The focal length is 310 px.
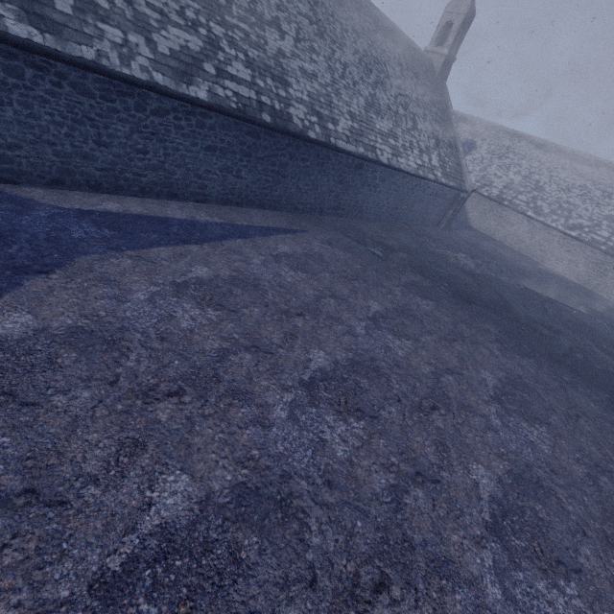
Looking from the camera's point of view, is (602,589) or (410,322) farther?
(410,322)

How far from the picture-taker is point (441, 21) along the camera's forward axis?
20.4 metres

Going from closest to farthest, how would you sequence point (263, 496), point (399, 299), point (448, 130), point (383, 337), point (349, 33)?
point (263, 496) < point (383, 337) < point (399, 299) < point (349, 33) < point (448, 130)

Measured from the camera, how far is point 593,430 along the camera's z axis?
7.43m

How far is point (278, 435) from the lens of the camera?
433 centimetres

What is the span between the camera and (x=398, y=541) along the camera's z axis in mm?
3746

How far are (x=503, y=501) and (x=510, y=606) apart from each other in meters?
1.44

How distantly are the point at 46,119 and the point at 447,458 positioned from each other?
34.7 ft

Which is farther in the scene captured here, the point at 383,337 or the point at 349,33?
the point at 349,33

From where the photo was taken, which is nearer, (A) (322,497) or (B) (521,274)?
(A) (322,497)

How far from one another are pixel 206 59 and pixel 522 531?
12.4 m

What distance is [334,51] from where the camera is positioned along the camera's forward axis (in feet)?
42.7

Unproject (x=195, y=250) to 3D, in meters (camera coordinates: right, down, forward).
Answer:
(-2.76, -1.39, 7.59)

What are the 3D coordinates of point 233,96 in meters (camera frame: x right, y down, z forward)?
(-2.14, -6.15, 8.97)

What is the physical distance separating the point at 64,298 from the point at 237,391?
3.18 metres

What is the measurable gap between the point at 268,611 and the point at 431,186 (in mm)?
20383

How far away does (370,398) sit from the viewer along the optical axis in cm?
558

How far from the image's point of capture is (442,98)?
21.2 metres

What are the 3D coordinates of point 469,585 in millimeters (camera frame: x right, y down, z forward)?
(1921, 3293, 3627)

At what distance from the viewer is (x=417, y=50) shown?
19531 mm

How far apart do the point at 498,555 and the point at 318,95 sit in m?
13.9

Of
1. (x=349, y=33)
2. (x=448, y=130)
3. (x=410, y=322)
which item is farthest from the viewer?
(x=448, y=130)

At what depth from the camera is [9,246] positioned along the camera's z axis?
5441mm
